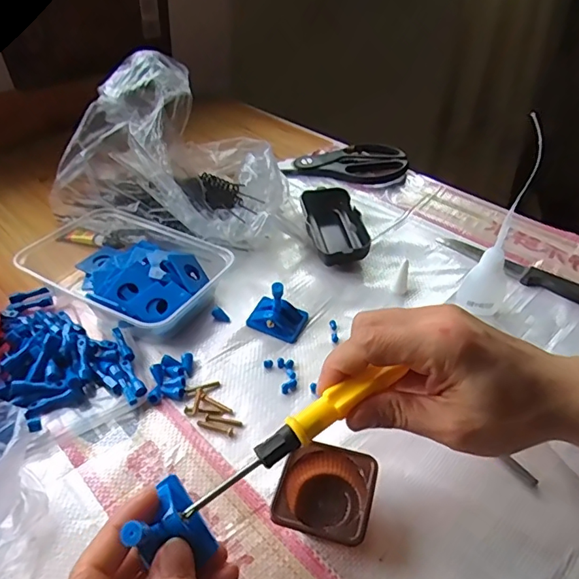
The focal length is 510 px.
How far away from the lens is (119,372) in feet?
1.255

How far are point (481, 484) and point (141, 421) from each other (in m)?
0.232

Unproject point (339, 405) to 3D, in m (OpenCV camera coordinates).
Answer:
(0.027, 0.062, 0.270)

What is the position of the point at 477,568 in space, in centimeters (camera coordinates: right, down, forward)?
(10.4, 15.5, 28.1)

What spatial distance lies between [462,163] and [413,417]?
1.454 metres

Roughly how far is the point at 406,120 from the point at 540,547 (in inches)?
53.86

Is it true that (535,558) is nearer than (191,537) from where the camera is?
No

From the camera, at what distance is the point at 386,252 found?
0.500 metres

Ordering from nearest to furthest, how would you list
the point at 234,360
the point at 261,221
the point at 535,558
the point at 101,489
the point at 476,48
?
the point at 535,558, the point at 101,489, the point at 234,360, the point at 261,221, the point at 476,48

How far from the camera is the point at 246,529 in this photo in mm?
300

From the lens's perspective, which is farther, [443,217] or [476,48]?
[476,48]

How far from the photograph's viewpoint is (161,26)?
0.760 m

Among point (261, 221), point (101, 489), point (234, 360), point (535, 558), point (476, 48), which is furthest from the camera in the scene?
point (476, 48)

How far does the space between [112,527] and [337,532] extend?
11.6 cm

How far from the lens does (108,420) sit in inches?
14.31

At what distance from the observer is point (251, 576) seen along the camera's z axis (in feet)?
0.916

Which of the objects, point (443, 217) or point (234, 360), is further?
point (443, 217)

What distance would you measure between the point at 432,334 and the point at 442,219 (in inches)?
12.32

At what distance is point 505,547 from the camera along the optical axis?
0.288m

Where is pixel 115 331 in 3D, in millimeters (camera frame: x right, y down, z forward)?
(-144, 35, 419)

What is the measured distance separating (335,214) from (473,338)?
0.305 m

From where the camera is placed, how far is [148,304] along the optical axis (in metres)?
0.419

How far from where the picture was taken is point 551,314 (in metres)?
0.427
